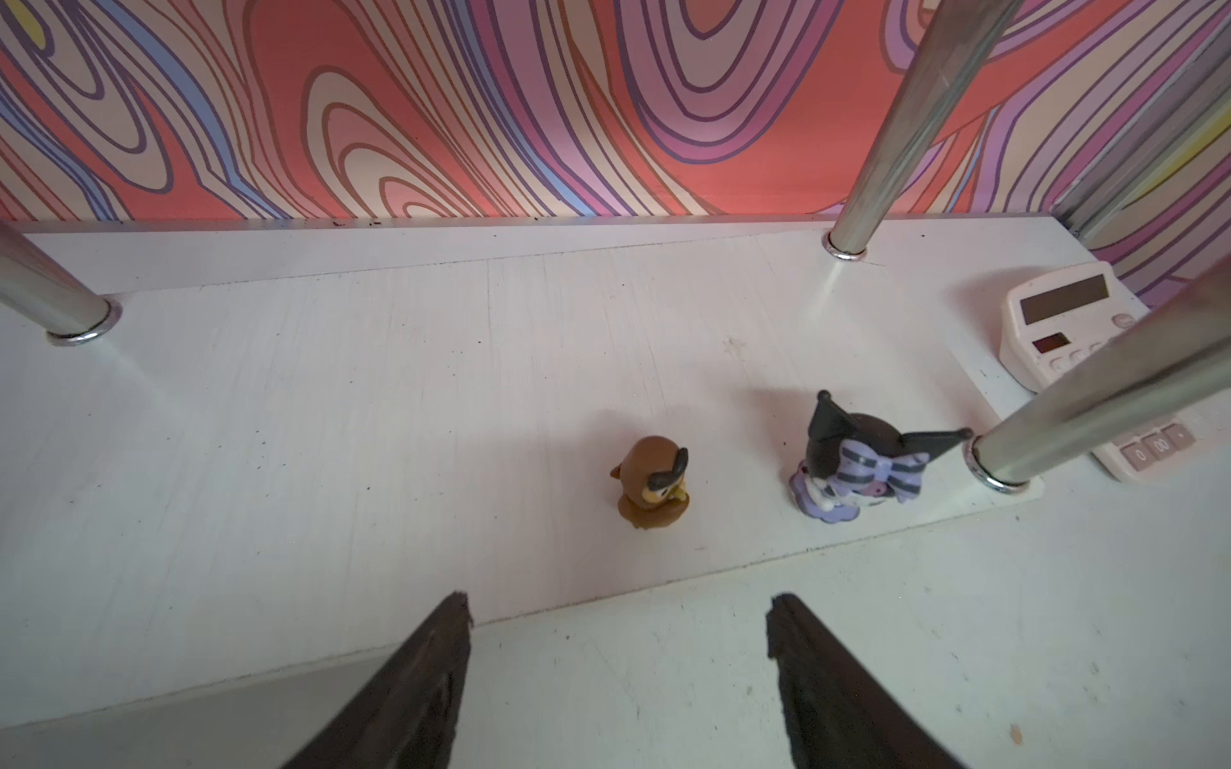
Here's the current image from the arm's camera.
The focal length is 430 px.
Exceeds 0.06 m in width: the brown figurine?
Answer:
no
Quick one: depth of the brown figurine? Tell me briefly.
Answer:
In this image, the depth of the brown figurine is roughly 0.161 m.
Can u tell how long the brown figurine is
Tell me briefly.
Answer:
Physically, the brown figurine is about 0.035 m in length.
